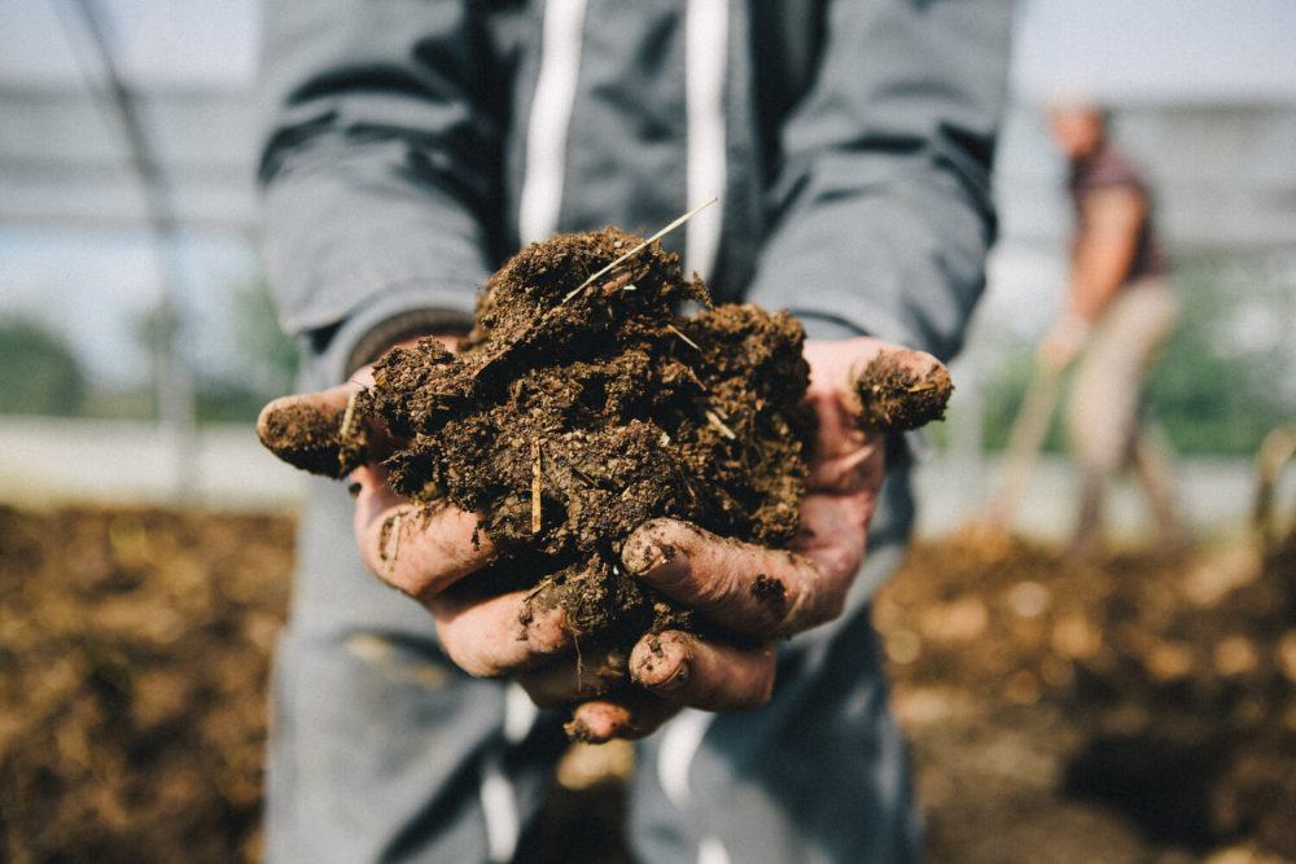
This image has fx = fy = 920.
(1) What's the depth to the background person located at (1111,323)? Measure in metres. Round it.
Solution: 3.36 m
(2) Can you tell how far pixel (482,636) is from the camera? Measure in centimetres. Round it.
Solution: 67 cm
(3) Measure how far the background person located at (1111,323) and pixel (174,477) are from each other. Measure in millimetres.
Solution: 3953 mm
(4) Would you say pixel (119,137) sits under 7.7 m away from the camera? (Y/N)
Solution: Y
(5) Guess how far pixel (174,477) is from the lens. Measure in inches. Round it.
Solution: 162 in
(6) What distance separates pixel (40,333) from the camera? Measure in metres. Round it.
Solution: 4.34 m
